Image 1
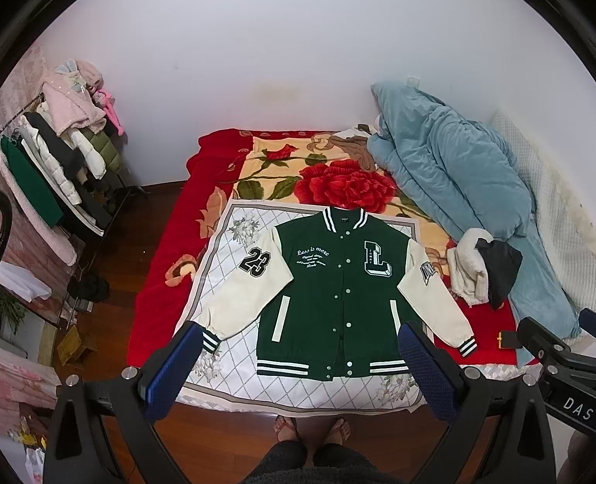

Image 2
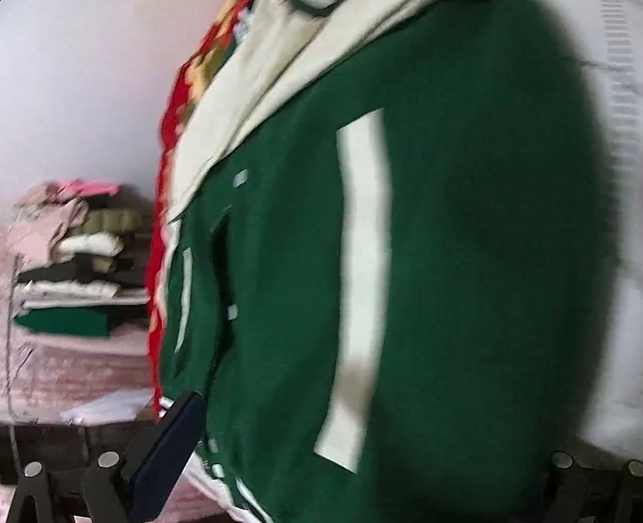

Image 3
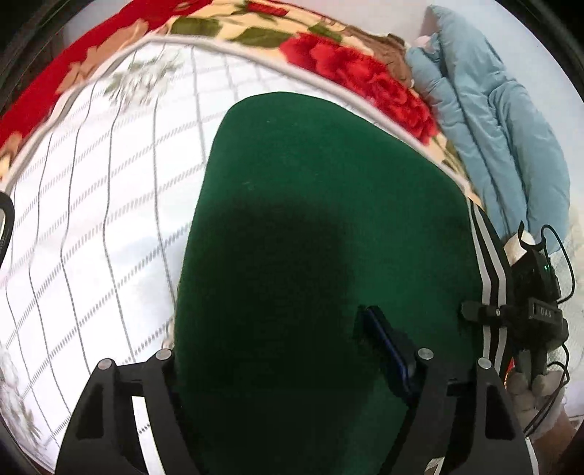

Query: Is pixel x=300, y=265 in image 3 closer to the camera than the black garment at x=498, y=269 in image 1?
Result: yes
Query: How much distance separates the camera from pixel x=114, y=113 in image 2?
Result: 43.3 inches
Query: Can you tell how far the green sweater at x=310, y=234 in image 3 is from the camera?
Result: 4.6 inches
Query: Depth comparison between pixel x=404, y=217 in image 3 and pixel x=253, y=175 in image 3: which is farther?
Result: pixel x=404, y=217 in image 3
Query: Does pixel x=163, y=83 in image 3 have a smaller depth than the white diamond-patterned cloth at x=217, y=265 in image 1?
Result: yes
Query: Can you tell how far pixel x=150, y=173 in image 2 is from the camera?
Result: 61.3 inches
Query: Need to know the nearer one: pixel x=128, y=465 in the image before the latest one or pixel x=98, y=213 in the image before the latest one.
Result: pixel x=128, y=465 in the image before the latest one
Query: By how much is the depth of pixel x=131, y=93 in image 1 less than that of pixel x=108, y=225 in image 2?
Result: 13.4 inches
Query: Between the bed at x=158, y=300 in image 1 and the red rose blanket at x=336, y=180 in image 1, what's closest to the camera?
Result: the bed
